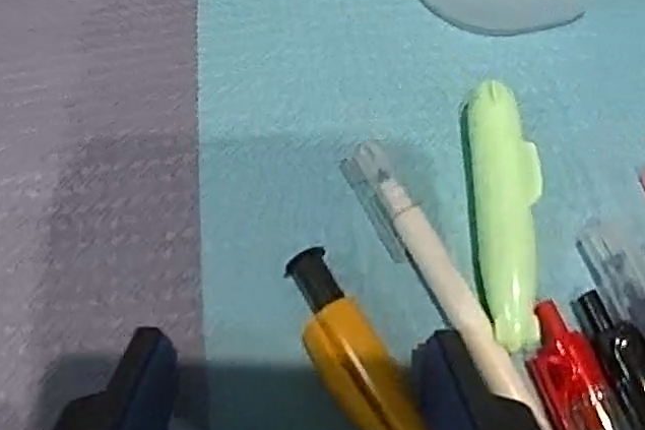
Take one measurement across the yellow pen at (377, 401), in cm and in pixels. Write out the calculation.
True span ≈ 1.3 cm
Opposite edges: (350, 419), (405, 383)
Span in the image = √((405 − 350)² + (419 − 383)²) = 66 px
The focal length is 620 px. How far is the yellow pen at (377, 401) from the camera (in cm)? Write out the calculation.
Depth = focal length × true span / span in the image = 620 × 1.3 / 66 = 12.2 cm
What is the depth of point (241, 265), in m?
0.137
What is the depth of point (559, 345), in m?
0.123
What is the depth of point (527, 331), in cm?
12.4
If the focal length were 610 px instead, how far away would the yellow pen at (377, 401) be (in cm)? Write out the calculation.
Depth = focal length × true span / span in the image = 610 × 1.3 / 66 = 12.0 cm
